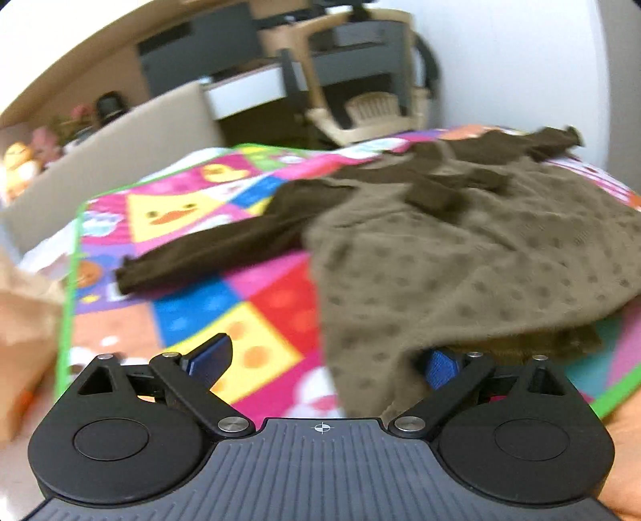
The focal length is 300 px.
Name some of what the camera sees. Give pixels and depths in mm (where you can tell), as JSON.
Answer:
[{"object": "beige panel", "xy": [132, 148], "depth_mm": 1076}, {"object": "brown dotted dress", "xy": [473, 261]}, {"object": "bright patchwork play mat", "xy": [224, 317], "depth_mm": 258}]

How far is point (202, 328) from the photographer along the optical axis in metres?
0.25

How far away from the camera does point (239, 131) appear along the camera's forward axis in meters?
1.42

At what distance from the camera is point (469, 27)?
663mm

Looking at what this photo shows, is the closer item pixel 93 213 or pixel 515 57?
pixel 93 213

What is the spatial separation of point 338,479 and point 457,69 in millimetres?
1192

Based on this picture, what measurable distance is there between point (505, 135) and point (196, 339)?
0.53 meters

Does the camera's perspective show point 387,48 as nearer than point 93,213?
No

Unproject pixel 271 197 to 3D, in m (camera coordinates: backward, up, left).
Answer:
(-0.376, 0.084, 0.069)

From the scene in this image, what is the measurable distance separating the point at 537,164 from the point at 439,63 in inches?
35.53

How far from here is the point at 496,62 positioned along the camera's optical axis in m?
0.66

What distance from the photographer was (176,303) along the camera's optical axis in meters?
0.28

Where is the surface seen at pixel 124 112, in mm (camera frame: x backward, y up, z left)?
(-1302, 876, 1177)

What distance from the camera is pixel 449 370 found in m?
0.10

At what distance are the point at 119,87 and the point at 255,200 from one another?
1654 mm

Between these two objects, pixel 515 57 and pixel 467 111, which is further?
pixel 467 111

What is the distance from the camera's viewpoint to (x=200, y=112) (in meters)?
1.11

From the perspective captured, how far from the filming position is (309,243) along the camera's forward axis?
0.30m
